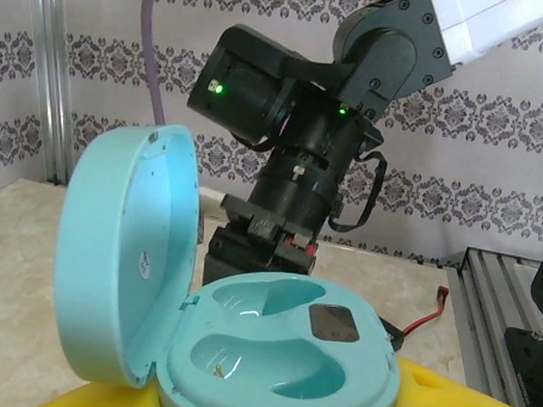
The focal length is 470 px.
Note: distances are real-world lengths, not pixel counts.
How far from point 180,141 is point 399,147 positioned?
0.660 meters

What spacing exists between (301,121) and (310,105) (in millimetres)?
14

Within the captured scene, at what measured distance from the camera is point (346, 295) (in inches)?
3.88

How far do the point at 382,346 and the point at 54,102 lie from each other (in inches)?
33.71

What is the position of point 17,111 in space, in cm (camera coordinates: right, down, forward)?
(-41.3, -14.9, 76.2)

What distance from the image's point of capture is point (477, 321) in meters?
0.577

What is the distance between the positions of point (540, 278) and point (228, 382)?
0.451 m

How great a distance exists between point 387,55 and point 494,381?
1.207 ft

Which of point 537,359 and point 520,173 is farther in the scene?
point 520,173

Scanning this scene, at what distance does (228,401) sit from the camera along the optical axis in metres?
0.063

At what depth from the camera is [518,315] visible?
0.581 m

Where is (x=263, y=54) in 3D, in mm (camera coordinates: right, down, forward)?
(-5, -99, 315)

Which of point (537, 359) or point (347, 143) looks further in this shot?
point (537, 359)

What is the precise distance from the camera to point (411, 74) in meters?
0.303

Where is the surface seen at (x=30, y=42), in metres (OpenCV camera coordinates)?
(-0.389, -0.260, 0.760)

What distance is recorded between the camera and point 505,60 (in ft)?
2.103

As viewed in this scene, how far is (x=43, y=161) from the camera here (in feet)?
2.774

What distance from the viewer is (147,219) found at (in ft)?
0.289

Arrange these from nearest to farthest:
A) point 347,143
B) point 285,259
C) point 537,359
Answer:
point 285,259
point 347,143
point 537,359

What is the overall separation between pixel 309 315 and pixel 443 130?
26.10 inches

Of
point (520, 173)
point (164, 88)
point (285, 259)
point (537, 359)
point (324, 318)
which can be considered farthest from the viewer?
point (164, 88)

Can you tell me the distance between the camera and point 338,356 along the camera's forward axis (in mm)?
76

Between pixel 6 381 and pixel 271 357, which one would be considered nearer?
pixel 271 357
